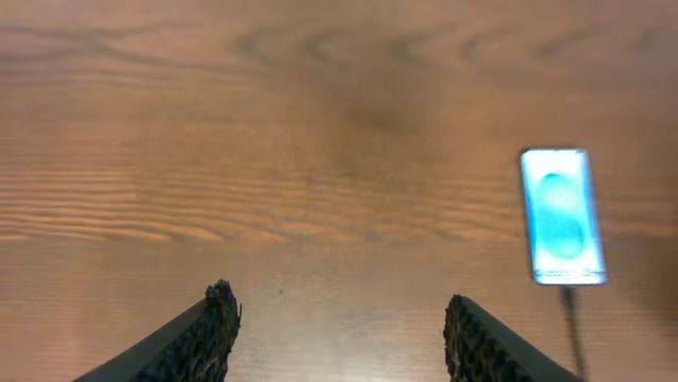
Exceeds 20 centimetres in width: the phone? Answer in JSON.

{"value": false}

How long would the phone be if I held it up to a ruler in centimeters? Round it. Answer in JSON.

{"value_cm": 16}

